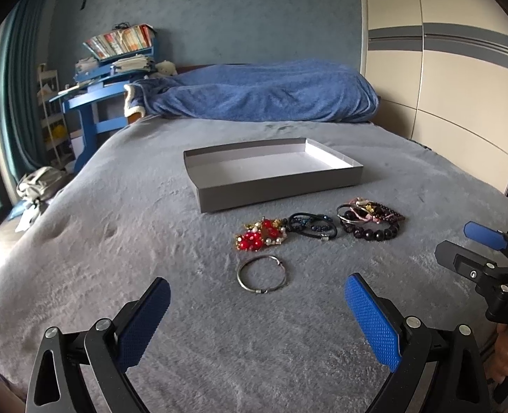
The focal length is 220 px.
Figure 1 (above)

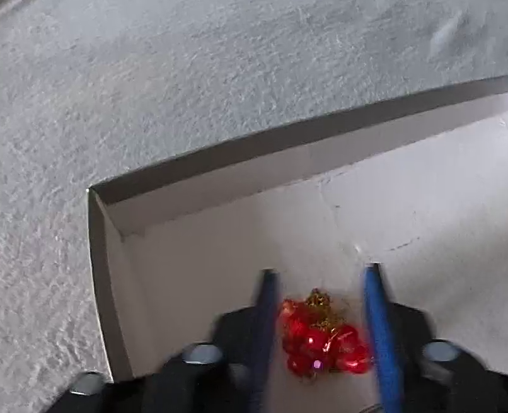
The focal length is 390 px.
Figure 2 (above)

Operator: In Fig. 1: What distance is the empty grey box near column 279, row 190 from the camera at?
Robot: Roughly 30.4 cm.
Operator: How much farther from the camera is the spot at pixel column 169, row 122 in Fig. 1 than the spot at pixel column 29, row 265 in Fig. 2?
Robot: 74.9 cm.
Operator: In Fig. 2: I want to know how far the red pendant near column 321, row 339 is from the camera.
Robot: Roughly 13.6 cm.
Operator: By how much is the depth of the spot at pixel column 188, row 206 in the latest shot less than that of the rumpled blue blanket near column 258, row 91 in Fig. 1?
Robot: 82.4 cm.
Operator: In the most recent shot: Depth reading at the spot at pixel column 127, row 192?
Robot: Roughly 16.0 cm.
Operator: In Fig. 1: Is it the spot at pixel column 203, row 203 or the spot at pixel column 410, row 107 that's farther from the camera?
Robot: The spot at pixel column 410, row 107.
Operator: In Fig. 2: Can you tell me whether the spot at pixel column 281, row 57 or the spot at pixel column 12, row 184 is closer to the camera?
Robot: The spot at pixel column 12, row 184.
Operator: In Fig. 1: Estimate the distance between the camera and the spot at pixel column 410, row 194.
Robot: Roughly 34.9 cm.
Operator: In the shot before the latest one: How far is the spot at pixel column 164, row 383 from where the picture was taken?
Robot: Roughly 10.0 cm.
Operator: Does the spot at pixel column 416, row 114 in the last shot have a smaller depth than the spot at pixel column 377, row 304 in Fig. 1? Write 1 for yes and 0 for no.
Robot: 0
